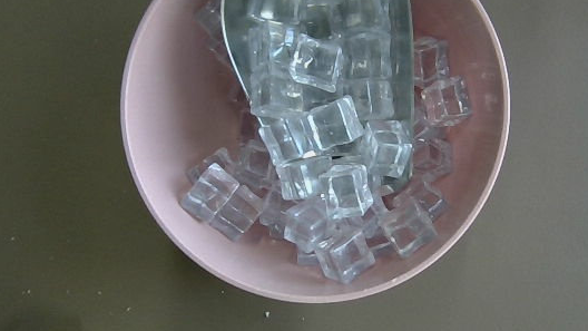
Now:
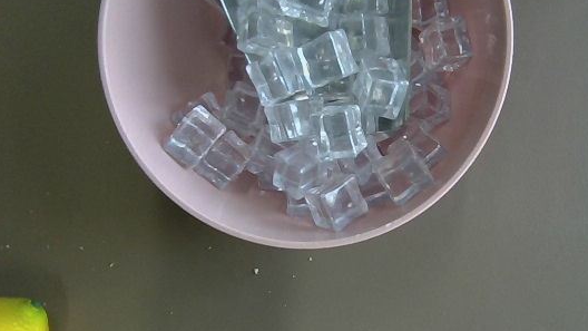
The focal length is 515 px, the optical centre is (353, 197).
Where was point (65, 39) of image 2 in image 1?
[85, 94]
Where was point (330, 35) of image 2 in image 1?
[337, 103]
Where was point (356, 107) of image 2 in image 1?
[363, 167]
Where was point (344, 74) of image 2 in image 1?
[351, 138]
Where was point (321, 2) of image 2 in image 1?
[329, 73]
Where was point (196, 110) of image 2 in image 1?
[211, 168]
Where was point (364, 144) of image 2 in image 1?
[371, 200]
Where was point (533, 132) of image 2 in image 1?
[533, 178]
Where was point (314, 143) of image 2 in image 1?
[323, 199]
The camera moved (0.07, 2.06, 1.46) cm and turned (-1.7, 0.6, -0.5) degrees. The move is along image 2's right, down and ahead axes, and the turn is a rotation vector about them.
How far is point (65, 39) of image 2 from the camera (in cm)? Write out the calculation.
Same point in image 1: (85, 94)
Lens distortion: small
Without the rotation = (85, 94) rotated by (1.7, -0.6, 0.5) degrees = (77, 75)
Parallax in y = 75 - 39 = 36 px
Pixels from centre = 75 - 197 = -122 px
Depth = (focal length * move down - pixels from centre * move ahead) / parallax = (515 * 2.06 - (-122) * 1.46) / 36 = (1060.9 - (-178.12)) / 36 = 1239.02 / 36 = 34.4 cm
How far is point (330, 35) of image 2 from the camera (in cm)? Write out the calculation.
Same point in image 1: (337, 103)
Lens distortion: small
Without the rotation = (337, 103) rotated by (1.7, -0.6, 0.5) degrees = (332, 87)
Parallax in y = 87 - 35 = 52 px
Pixels from centre = 87 - 197 = -110 px
Depth = (focal length * move down - pixels from centre * move ahead) / parallax = (515 * 2.06 - (-110) * 1.46) / 52 = (1060.9 - (-160.6)) / 52 = 1221.5 / 52 = 23.5 cm
